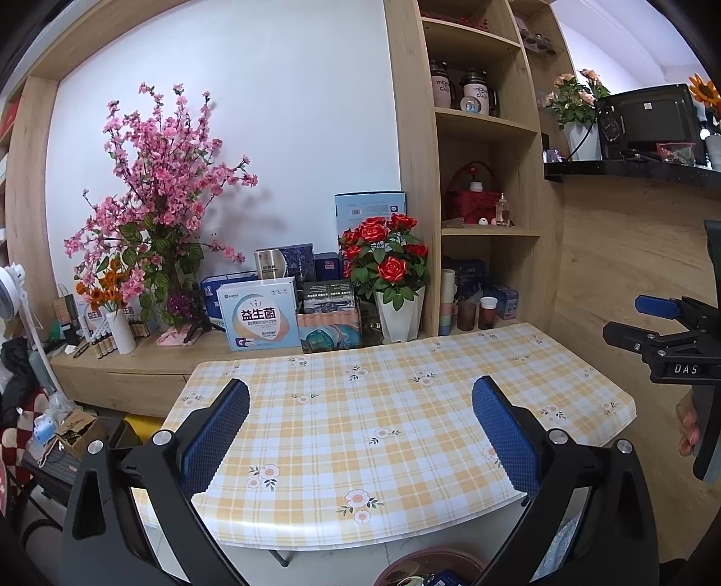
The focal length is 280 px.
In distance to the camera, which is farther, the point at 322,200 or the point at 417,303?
the point at 322,200

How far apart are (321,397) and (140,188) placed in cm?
92.0

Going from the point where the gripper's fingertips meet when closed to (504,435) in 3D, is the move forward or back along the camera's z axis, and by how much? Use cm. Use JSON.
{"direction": "back", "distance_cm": 4.9}

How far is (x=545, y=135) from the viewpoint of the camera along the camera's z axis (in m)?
0.748

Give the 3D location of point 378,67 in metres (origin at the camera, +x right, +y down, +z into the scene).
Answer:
(0.088, -1.009, 0.894)

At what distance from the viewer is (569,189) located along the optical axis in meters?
0.740

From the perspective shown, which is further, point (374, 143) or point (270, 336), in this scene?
point (374, 143)

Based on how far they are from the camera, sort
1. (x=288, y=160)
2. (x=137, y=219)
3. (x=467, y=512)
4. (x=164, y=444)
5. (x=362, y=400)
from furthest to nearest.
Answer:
(x=288, y=160) → (x=137, y=219) → (x=362, y=400) → (x=467, y=512) → (x=164, y=444)

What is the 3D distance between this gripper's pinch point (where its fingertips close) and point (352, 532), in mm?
378

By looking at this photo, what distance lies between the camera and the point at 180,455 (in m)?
0.061

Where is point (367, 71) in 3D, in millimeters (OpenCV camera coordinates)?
(38, -981, 898)

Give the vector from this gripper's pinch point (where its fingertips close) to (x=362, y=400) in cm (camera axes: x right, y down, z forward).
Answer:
(1.1, 20.5, 50.3)

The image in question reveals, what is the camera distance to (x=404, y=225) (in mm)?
800

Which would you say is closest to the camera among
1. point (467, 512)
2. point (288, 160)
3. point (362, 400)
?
point (467, 512)

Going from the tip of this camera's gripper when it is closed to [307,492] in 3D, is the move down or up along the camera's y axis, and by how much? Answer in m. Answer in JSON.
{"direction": "down", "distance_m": 0.299}

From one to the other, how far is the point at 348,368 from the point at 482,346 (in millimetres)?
430

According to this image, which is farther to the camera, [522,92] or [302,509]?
[522,92]

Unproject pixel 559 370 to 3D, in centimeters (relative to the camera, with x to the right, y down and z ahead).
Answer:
(58.3, 20.5, 63.2)

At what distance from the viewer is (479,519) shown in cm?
33.4

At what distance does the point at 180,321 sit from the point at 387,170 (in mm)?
1093

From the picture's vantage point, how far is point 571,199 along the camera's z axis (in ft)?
2.427

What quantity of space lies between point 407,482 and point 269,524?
0.247 metres

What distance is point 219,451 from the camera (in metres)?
0.080

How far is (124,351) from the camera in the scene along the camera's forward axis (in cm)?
89.6

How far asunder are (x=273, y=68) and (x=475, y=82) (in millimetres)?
844

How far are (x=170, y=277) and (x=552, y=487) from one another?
124.7 centimetres

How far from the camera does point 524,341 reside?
815mm
